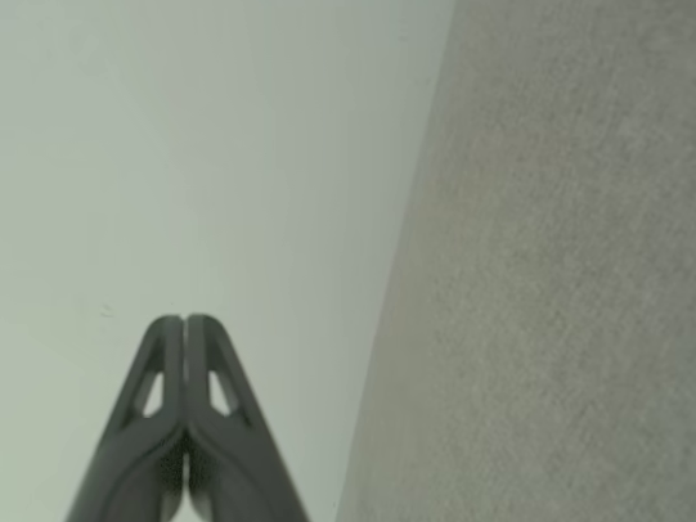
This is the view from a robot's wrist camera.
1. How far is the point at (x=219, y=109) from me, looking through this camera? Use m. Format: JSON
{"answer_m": 0.593}
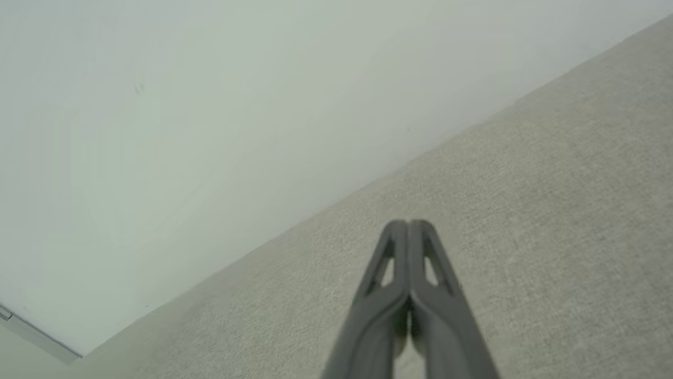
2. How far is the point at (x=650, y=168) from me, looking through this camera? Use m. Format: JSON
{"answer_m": 0.226}
